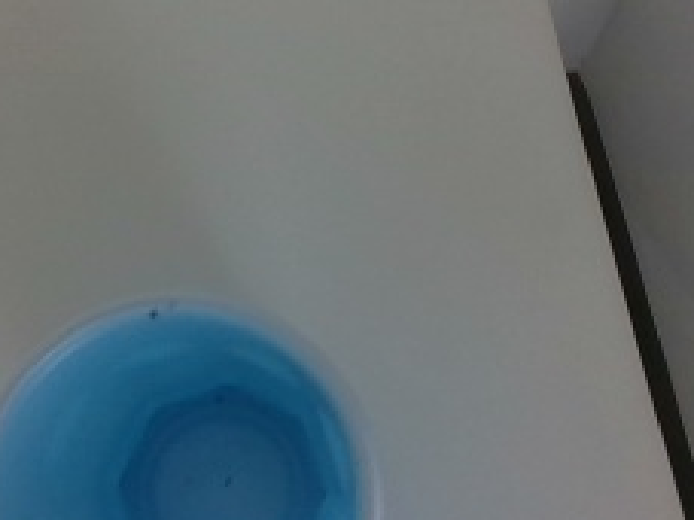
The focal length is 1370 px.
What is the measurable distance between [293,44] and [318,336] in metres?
0.071

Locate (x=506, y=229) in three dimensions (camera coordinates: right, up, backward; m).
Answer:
(0.037, 0.007, -0.321)

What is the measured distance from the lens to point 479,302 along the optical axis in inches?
12.54

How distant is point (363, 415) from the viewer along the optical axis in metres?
0.314

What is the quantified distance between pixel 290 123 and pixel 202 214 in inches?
1.19

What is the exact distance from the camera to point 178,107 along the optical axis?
328 mm

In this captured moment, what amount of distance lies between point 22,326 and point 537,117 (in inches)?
5.14

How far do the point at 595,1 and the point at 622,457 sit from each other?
18.14 inches

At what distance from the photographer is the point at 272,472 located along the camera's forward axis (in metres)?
0.311

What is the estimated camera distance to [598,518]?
0.310 m

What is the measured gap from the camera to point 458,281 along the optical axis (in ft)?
1.048

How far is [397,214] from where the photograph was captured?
322 mm

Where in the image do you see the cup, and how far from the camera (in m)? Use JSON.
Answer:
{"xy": [178, 512], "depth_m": 0.310}

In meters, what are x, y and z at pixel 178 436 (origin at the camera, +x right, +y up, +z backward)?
(-0.039, -0.040, -0.312)

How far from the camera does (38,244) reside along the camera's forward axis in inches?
12.70
